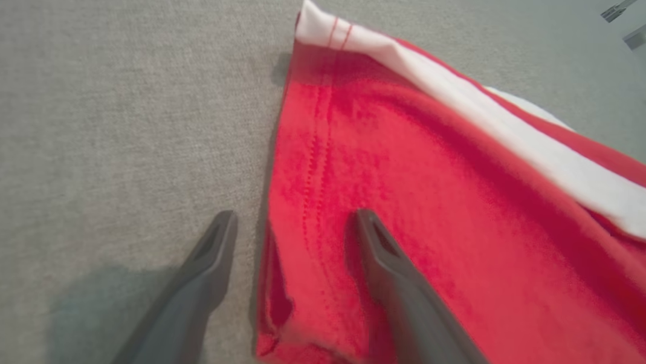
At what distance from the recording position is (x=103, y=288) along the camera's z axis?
3.00 inches

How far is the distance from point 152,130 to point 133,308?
5.8 cm

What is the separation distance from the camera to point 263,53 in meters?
0.134

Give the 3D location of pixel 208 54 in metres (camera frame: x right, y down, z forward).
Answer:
(-0.047, -0.053, 0.121)

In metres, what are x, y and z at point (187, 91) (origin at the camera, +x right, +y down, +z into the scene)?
(-0.052, -0.035, 0.111)

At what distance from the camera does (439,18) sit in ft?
0.732

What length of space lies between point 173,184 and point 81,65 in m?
0.054

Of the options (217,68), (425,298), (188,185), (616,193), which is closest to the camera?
(425,298)

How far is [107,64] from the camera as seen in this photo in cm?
10.1

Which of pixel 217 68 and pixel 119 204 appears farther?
pixel 217 68

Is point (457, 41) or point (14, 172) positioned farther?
point (457, 41)

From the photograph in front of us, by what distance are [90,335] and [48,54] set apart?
0.307ft

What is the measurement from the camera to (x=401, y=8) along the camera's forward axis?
206 mm

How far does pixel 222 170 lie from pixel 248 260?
3.3 centimetres

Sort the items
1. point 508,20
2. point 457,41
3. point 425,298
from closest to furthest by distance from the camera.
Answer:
point 425,298 < point 457,41 < point 508,20

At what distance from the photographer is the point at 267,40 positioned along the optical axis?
0.139m

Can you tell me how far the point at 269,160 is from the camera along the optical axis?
0.111m

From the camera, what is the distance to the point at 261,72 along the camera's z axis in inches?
5.10

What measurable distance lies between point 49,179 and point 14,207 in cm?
1.2

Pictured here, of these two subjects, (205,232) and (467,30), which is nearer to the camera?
(205,232)

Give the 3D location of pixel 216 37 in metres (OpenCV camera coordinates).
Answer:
(-0.046, -0.063, 0.127)

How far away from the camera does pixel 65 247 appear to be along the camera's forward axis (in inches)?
2.98

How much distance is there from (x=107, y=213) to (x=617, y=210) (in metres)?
0.249
